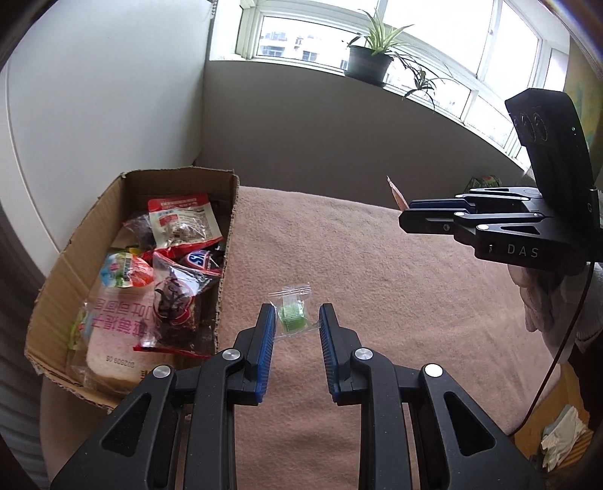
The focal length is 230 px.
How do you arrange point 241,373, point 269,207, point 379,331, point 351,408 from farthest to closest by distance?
1. point 269,207
2. point 379,331
3. point 351,408
4. point 241,373

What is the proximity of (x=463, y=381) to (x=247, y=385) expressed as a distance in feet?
0.850

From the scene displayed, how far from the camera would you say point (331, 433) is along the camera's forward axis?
14.3 centimetres

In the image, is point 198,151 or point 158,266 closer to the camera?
point 158,266

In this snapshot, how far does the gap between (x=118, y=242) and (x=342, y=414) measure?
303mm

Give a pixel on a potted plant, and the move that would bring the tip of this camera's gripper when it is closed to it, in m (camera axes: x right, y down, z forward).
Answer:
(367,62), offset (0.216, -0.610, 0.384)

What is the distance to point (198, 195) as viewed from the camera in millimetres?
269

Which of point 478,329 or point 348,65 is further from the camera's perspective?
point 348,65

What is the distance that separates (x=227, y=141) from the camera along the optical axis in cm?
68.1

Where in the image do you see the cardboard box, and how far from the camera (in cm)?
(225, 256), 17.2 cm

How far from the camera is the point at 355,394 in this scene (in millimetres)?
66

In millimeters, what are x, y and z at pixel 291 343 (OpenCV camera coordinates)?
(-5, 84, 197)

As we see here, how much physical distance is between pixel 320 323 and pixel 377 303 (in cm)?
15.7

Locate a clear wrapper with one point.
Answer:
(291, 314)

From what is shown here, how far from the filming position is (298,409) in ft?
0.507

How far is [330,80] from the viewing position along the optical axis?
55.7 cm

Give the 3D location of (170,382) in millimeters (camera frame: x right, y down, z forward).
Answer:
(-43, 44, 61)

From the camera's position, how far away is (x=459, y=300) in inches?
10.67

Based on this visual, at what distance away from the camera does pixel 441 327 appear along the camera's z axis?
236 millimetres

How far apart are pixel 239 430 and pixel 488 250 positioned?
20.5cm
